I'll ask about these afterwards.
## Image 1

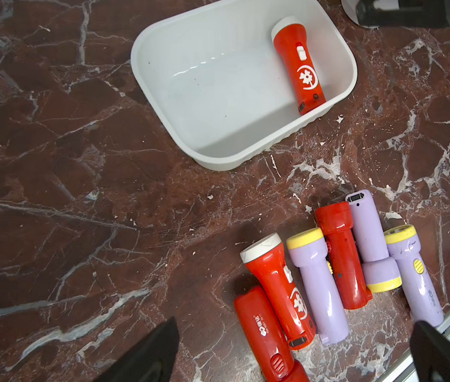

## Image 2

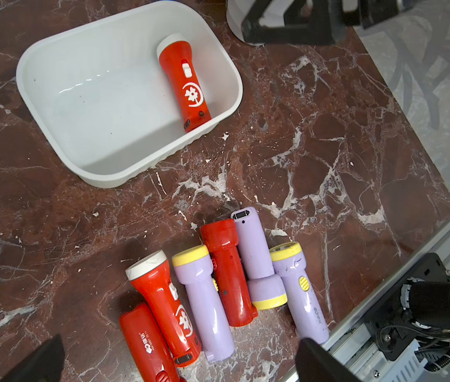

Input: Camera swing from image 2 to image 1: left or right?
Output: Left.
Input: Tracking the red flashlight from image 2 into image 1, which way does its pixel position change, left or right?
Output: Right.
